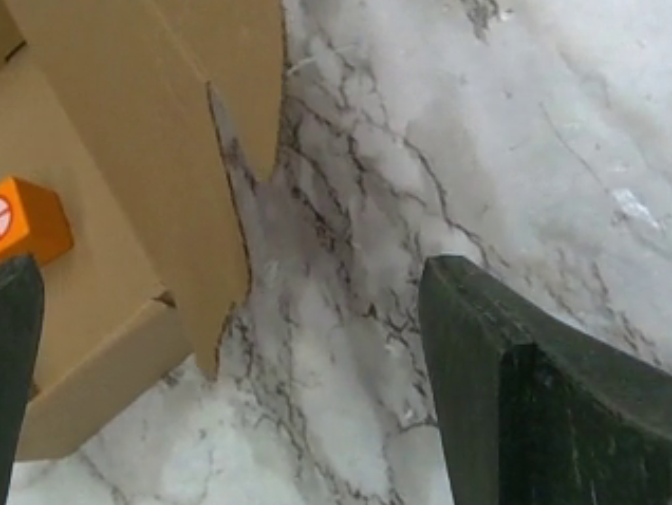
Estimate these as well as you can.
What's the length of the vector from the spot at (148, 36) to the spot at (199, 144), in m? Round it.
About 0.04 m.
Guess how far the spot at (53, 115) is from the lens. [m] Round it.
About 0.37 m.
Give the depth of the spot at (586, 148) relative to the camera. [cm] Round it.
About 28 cm.
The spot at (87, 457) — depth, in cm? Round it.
About 33 cm.
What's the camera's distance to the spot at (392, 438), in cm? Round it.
About 29 cm.
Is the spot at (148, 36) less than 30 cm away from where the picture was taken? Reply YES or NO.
YES.
